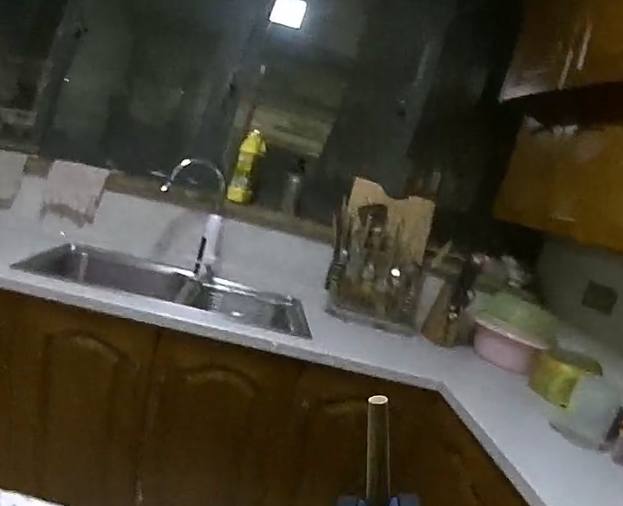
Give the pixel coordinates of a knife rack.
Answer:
(379, 273)

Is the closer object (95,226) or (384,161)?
(95,226)

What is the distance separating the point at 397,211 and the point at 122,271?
85.8 cm

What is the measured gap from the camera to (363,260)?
5.308 feet

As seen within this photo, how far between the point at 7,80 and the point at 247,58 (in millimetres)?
940

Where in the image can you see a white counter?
(362,342)

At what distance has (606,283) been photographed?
5.181 ft

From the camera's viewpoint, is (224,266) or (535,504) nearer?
(535,504)

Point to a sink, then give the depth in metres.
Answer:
(171,277), 1.632 metres

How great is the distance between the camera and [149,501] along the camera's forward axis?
1.280 meters

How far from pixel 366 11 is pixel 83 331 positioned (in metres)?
1.500

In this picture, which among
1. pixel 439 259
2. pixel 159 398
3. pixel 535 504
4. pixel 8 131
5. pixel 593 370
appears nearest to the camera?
pixel 535 504

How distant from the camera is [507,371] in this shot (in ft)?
5.271

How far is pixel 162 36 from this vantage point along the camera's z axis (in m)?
1.841

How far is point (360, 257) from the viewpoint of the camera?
1616 mm

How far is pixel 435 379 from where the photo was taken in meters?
1.315

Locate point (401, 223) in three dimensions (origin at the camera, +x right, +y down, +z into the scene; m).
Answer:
(0.274, -0.096, 1.639)

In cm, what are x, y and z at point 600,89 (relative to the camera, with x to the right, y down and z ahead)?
(75.8, -48.9, 127.2)

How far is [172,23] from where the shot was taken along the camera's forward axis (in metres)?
1.839

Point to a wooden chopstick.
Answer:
(375,463)

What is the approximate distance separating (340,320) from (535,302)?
0.756 metres
